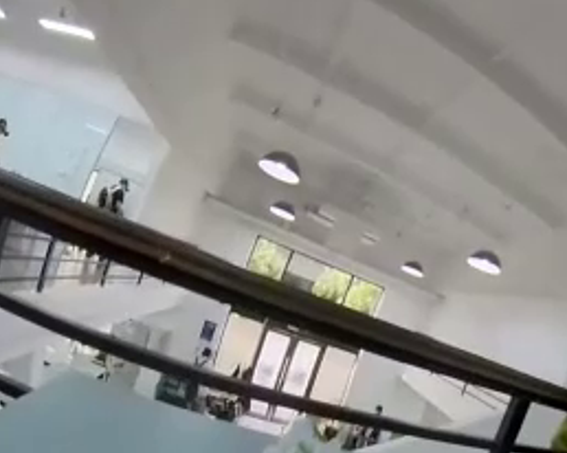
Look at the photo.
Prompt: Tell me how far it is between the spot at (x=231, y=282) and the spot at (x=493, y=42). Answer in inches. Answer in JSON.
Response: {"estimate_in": 116.4}

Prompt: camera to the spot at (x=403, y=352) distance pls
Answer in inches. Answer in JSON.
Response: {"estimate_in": 25.7}

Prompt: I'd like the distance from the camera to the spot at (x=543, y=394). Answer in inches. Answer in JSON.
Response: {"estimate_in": 24.6}

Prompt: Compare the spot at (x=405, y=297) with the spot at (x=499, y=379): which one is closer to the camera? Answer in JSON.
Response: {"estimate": "spot at (x=499, y=379)"}

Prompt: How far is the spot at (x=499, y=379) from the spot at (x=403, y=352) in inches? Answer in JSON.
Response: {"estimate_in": 11.3}

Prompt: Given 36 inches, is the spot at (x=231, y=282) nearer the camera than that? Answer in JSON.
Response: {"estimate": true}

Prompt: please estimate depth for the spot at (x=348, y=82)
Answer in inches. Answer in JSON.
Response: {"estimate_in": 146.4}

